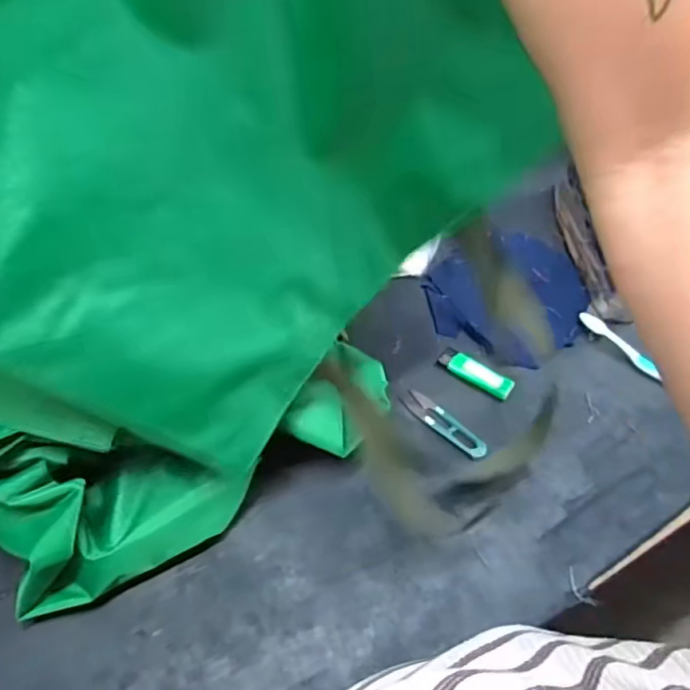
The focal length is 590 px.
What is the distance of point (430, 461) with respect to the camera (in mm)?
567

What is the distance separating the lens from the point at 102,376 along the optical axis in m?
0.425

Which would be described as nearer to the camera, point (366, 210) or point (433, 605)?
point (366, 210)

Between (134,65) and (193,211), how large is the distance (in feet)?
0.298

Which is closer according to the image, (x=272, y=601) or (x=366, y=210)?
(x=366, y=210)

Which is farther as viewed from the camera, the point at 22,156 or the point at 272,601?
the point at 272,601

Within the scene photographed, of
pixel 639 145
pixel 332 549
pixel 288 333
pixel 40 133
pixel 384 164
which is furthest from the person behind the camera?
pixel 332 549

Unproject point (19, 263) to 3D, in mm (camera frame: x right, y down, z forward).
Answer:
(-210, -52, 386)

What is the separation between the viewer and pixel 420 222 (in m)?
0.438

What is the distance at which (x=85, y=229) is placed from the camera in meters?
0.393

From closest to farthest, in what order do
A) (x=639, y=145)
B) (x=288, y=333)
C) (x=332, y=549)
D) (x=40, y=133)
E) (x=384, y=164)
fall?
(x=639, y=145) → (x=40, y=133) → (x=384, y=164) → (x=288, y=333) → (x=332, y=549)

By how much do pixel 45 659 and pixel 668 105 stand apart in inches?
22.67

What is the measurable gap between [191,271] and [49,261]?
9.0cm

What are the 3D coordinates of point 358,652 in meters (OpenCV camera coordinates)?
(0.011, 0.263, 0.480)

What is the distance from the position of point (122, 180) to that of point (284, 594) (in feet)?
1.175

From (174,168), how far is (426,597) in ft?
1.314

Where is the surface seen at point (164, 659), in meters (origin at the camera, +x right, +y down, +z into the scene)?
(-0.154, 0.268, 0.481)

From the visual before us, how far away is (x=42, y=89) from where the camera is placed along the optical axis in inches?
13.78

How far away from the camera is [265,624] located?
49.3 centimetres

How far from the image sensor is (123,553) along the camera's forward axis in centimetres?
49.0

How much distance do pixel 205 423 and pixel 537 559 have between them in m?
0.316

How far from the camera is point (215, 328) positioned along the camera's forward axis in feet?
1.463

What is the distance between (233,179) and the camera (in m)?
0.410
